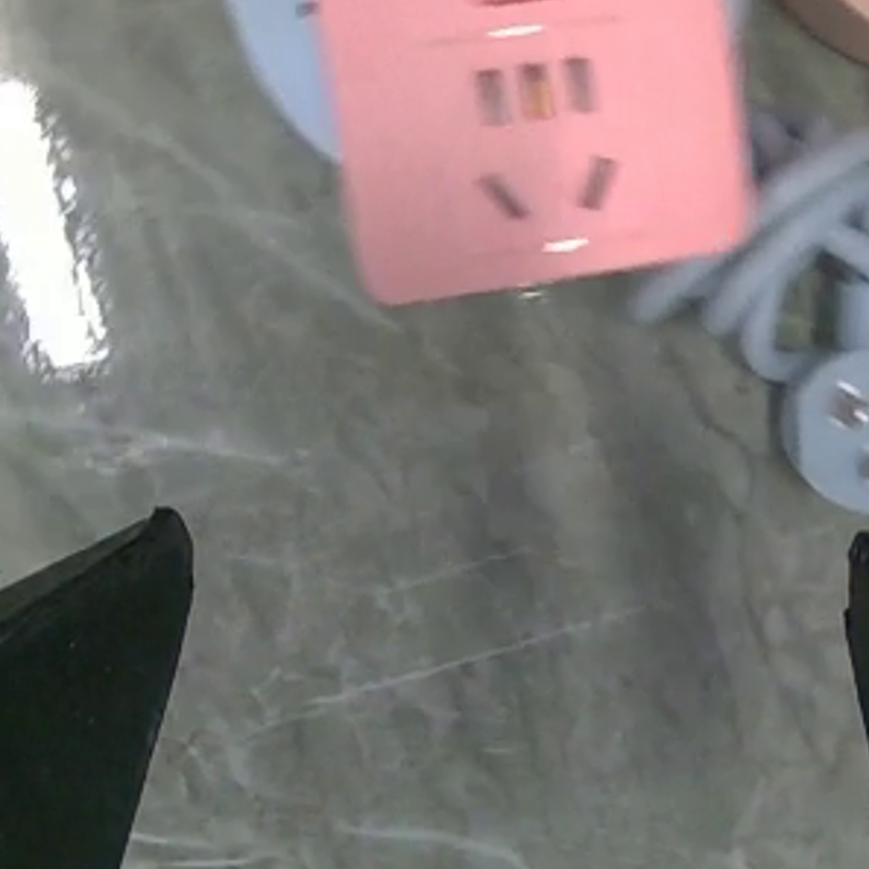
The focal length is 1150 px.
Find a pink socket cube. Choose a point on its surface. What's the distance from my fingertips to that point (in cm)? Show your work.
Where the fingertips would meet: pixel (514, 553), depth ≈ 14.9 cm
Pink socket cube: pixel (522, 13), depth ≈ 15.6 cm
Ahead = object depth − fingertip depth = 15.6 − 14.9 = 0.7 cm
Right of the fingertips ≈ 0.1 cm
Down from the fingertips ≈ -7.3 cm
Distance = √(ahead² + right² + down²) = √(0.7² + 0.1² + (-7.3)²) = 7.3 cm
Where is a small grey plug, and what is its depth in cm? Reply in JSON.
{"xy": [867, 431], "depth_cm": 24.8}
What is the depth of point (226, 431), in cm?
25.9
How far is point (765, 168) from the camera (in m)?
0.246
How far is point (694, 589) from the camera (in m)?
0.280
